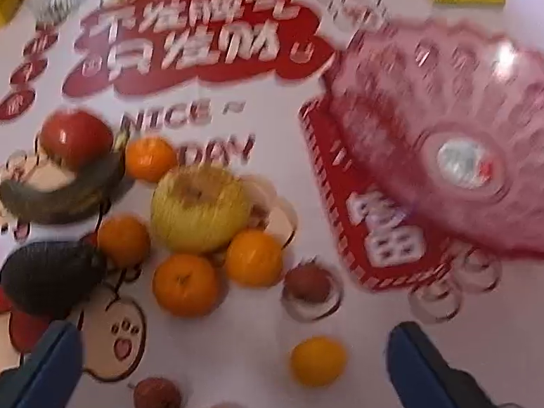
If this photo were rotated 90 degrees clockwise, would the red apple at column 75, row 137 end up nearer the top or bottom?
top
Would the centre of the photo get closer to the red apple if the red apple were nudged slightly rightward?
yes
